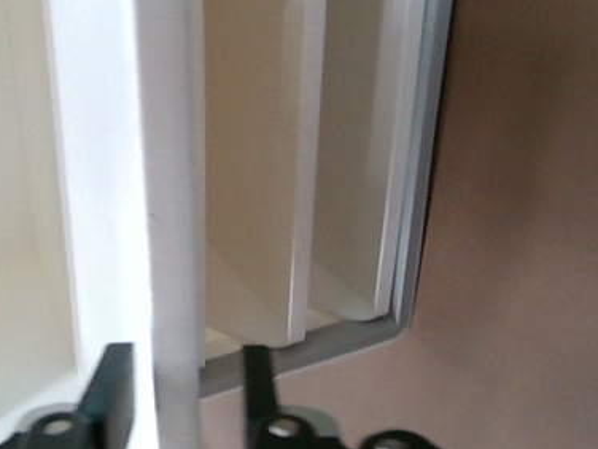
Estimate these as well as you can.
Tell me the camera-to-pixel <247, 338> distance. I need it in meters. 0.394 m
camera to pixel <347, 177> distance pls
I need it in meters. 0.419 m
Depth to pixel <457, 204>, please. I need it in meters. 0.374 m
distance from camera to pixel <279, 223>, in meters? 0.371 m
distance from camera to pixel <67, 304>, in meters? 0.334 m
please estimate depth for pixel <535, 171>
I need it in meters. 0.325 m
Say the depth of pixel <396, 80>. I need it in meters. 0.358 m
